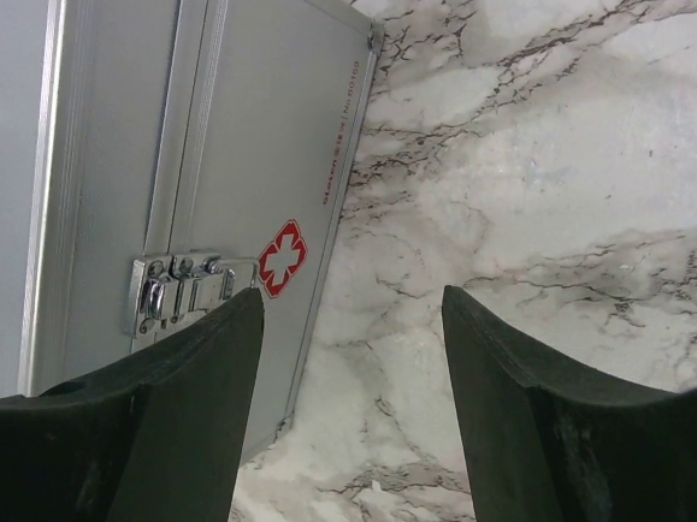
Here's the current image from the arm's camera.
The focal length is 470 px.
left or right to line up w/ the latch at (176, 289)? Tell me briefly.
Relative to the gripper, the latch at (176, 289) is on the left.

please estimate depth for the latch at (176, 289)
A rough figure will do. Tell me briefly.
The latch at (176, 289) sits 17 centimetres from the camera.

